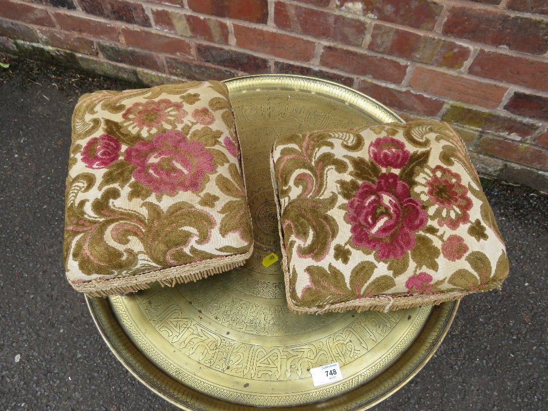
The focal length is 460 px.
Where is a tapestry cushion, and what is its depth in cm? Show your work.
Location: (382, 218)
Edges: (277, 200), (502, 241)
Span in pixels = sqrt((502 - 277)^2 + (241 - 200)^2) = 229 px
Actual span ≈ 32.0 cm
Depth = focal length * actual span / span in pixels = 460 * 32.0 / 229 = 64.3 cm
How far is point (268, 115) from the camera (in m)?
0.908
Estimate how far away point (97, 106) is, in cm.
71.8
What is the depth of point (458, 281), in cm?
62.6
